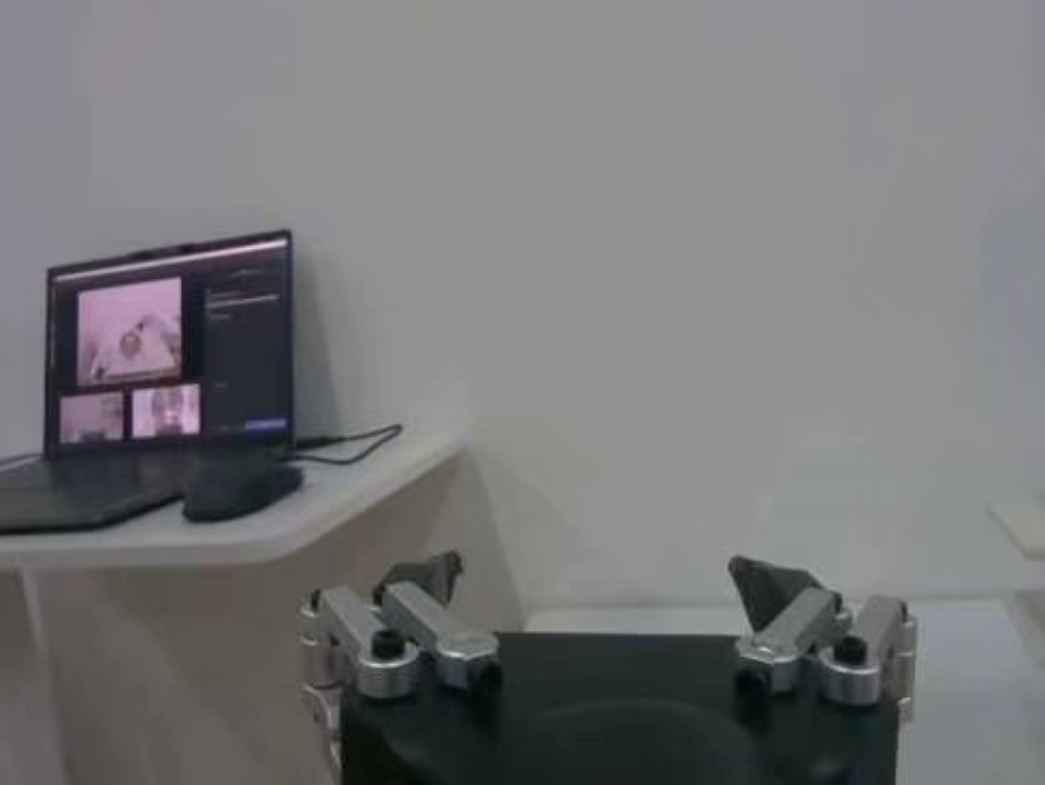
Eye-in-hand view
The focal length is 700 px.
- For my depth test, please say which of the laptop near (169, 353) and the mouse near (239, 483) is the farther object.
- the laptop
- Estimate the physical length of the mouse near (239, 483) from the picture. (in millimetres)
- about 89 mm
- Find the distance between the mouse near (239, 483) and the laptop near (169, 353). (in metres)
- about 0.375 m
